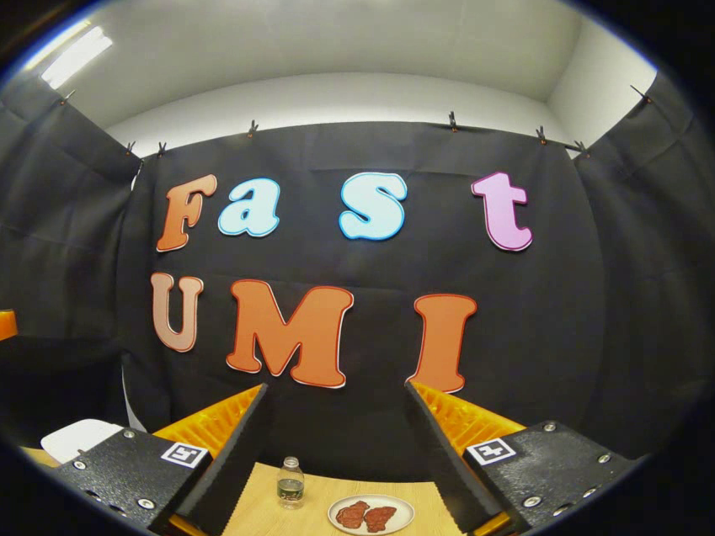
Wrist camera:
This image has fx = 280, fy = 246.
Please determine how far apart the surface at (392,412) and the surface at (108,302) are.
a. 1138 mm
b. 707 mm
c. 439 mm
a
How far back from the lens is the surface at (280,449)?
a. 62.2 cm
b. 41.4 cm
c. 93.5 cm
a
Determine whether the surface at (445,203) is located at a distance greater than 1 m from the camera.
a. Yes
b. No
b
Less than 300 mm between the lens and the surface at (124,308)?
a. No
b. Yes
a
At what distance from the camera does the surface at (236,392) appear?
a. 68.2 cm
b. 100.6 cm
a
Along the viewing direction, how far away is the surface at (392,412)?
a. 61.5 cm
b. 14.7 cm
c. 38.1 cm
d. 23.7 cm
a
